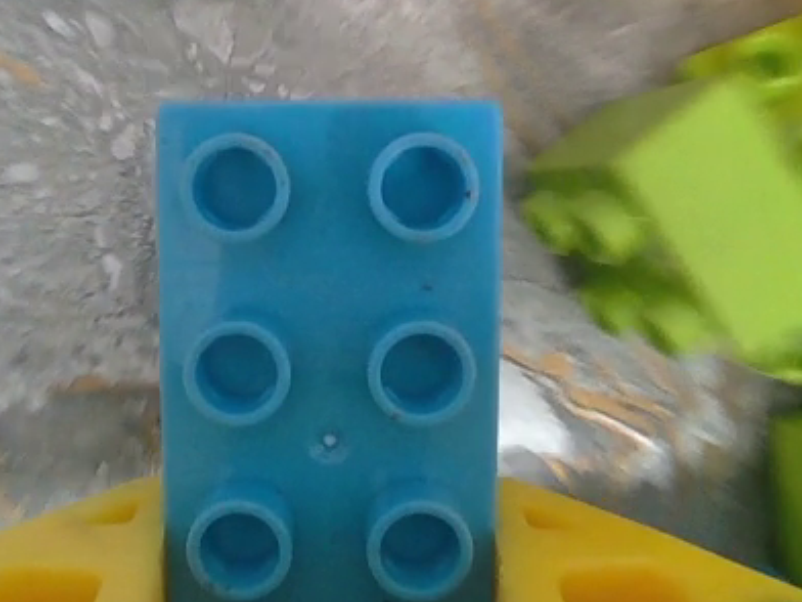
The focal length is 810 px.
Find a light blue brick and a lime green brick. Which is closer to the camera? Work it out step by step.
Light blue brick: pixel (332, 232), depth ≈ 7.1 cm
Lime green brick: pixel (686, 211), depth ≈ 9.7 cm
Depths: 7.1 < 9.7
Closer to the camera: light blue brick
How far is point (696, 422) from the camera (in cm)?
13.2
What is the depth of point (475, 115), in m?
0.071
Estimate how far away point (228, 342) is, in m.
0.072
